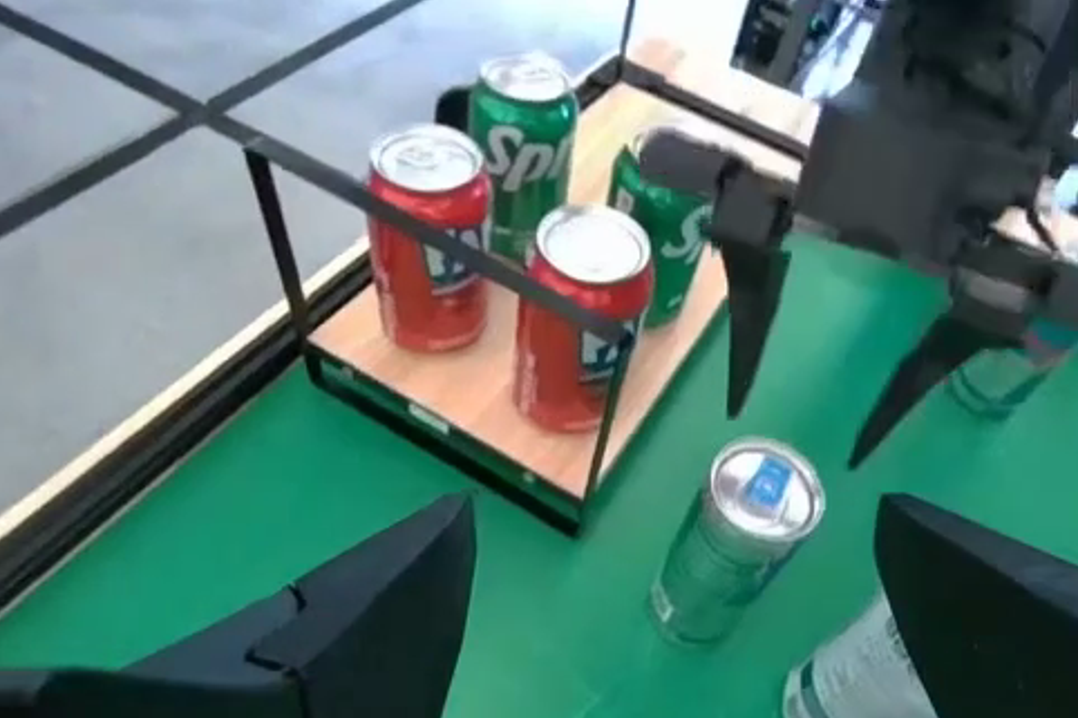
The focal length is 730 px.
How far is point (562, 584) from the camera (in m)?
0.43
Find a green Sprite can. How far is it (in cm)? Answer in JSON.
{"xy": [522, 99], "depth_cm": 41.7}
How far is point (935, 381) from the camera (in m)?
0.28
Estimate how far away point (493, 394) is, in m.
0.44
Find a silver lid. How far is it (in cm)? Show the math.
Position in the image: (591, 235)
Endpoints: (540, 243), (647, 243)
Apparent size = 647 - 540 = 107 px
Actual size ~ 5.3 cm
Depth = focal length * actual size / apparent size = 730 * 5.3 / 107 = 36.2 cm
